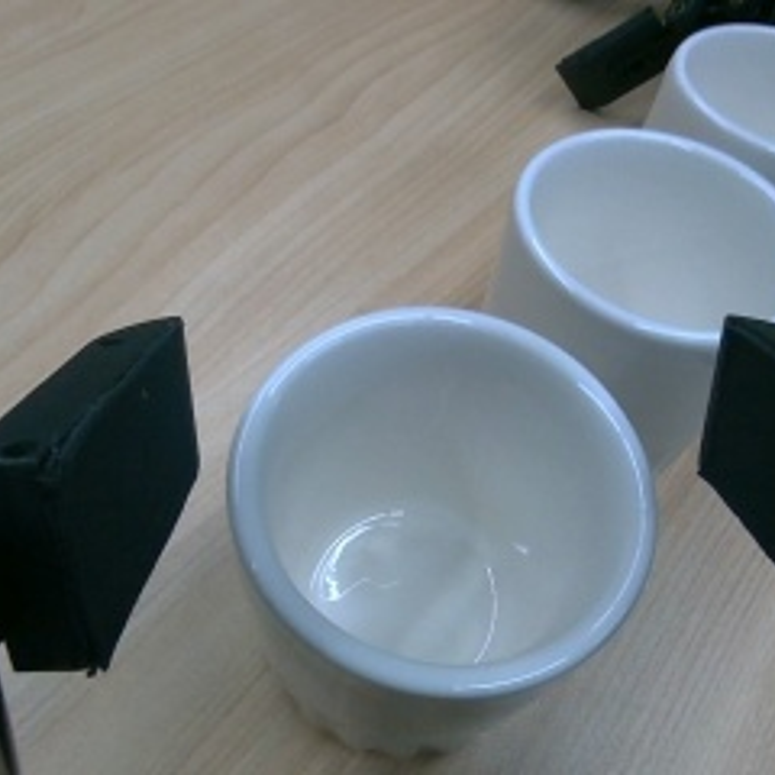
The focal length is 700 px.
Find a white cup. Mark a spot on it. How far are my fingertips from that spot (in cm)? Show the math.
Where the fingertips would meet: pixel (441, 357), depth ≈ 10.8 cm
White cup: pixel (440, 485), depth ≈ 15.4 cm
Forward = object depth - fingertip depth = 15.4 - 10.8 = 4.6 cm
Right of the fingertips ≈ 0.2 cm
Down from the fingertips ≈ 2.6 cm
Total distance = sqrt(forward^2 + right^2 + down^2) = sqrt(4.6^2 + 0.2^2 + 2.6^2) = 5.3 cm
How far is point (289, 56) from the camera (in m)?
0.286
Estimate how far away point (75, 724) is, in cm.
14.1
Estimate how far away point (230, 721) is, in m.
0.144
